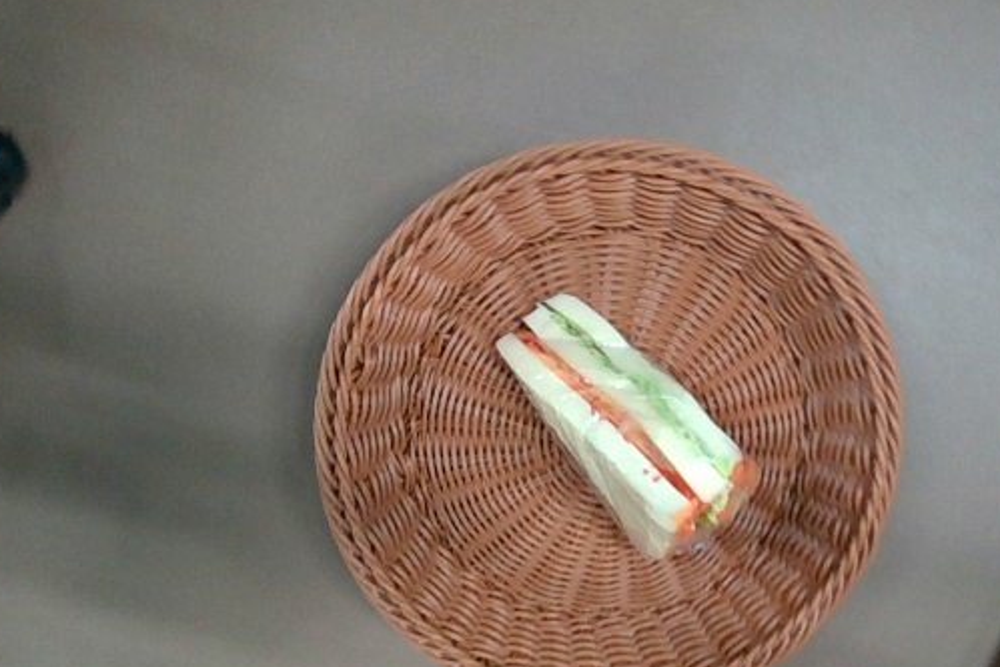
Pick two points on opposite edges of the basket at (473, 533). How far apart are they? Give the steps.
Actual size: about 28.9 cm
Opposite edges: (315, 427), (898, 427)
Apparent size = 898 - 315 = 583 px
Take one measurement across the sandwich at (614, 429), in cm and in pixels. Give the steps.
Actual size: about 5.8 cm
Opposite edges: (580, 462), (671, 377)
Apparent size = sqrt((671 - 580)^2 + (462 - 377)^2) = 125 px
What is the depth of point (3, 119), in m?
0.390
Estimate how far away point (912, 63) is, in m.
0.398
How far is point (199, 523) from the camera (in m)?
0.445
